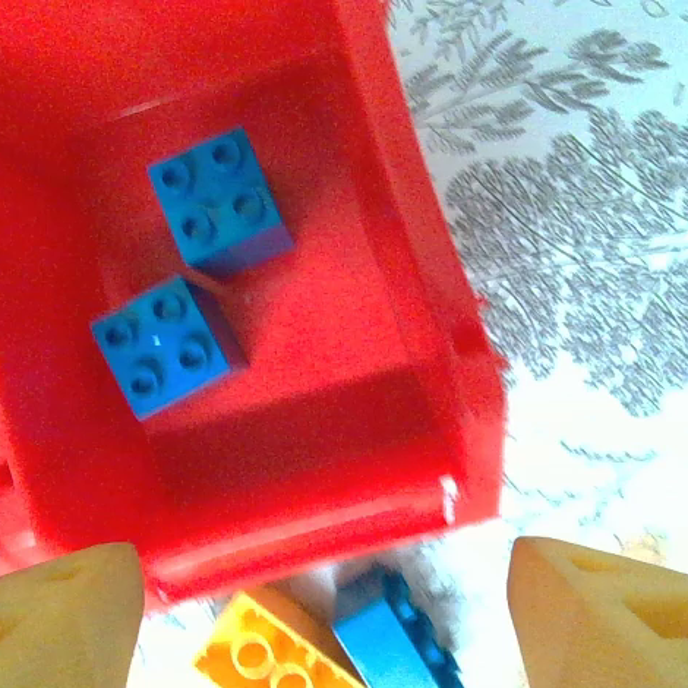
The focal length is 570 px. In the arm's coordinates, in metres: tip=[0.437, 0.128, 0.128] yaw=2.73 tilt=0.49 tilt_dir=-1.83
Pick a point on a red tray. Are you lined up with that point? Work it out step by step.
Red tray: at (10, 123)
Where the gripper would land: (343, 482)
Offset right in the image ≈ -0.098 m
Offset up in the image ≈ 0.109 m
Image right, in the arm's axes = (cos(yaw), sin(yaw)) = (cos(2.73), sin(2.73)) = (-0.916, 0.400)
Image up, in the arm's axes = (-sin(yaw), cos(yaw)) = (-0.400, -0.916)
Move = offset right × image right + offset up × image up = -0.098 × (-0.916, 0.400) + 0.109 × (-0.400, -0.916) = (0.046, -0.139) m
Target = tip + move = (0.437, 0.128) + (0.046, -0.139) = (0.483, -0.011) m
Distance to move = √(0.046² + (-0.139)²) = 0.146 m
Lined up (within 0.02 m)? 0.146 ≥ 0.02, so no
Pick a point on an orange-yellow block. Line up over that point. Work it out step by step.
Orange-yellow block: at (271, 652)
Where the gripper would land: (343, 482)
Offset right in the image ≈ -0.025 m
Offset up in the image ≈ -0.058 m
Image right, in the arm's axes = (cos(yaw), sin(yaw)) = (cos(2.73), sin(2.73)) = (-0.916, 0.400)
Image up, in the arm's axes = (-sin(yaw), cos(yaw)) = (-0.400, -0.916)
Move = offset right × image right + offset up × image up = -0.025 × (-0.916, 0.400) + (-0.058) × (-0.400, -0.916) = (0.046, 0.043) m
Target = tip + move = (0.437, 0.128) + (0.046, 0.043) = (0.483, 0.171) m
Distance to move = √(0.046² + 0.043²) = 0.063 m
Lined up already (within 0.02 m)? 0.063 ≥ 0.02, so no
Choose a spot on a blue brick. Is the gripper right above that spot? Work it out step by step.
Blue brick: at (218, 205)
Where the gripper would land: (343, 482)
Offset right in the image ≈ -0.034 m
Offset up in the image ≈ 0.081 m
Image right, in the arm's axes = (cos(yaw), sin(yaw)) = (cos(2.73), sin(2.73)) = (-0.916, 0.400)
Image up, in the arm's axes = (-sin(yaw), cos(yaw)) = (-0.400, -0.916)
Move = offset right × image right + offset up × image up = -0.034 × (-0.916, 0.400) + 0.081 × (-0.400, -0.916) = (-0.001, -0.088) m
Target = tip + move = (0.437, 0.128) + (-0.001, -0.088) = (0.436, 0.040) m
Distance to move = √((-0.001)² + (-0.088)²) = 0.088 m
Lined up (within 0.02 m)? 0.088 ≥ 0.02, so no
